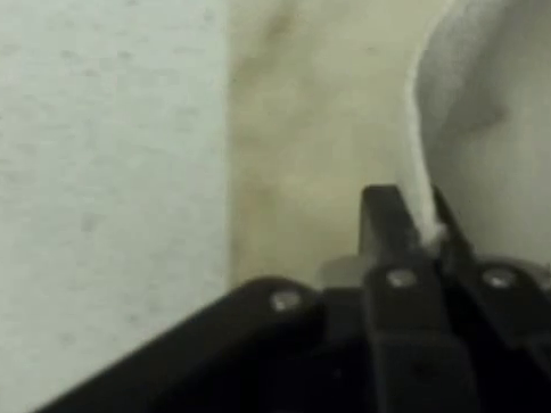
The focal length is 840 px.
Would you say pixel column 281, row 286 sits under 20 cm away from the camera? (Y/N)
Y
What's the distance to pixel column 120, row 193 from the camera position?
27.0 cm
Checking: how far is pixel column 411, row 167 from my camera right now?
16.2 cm
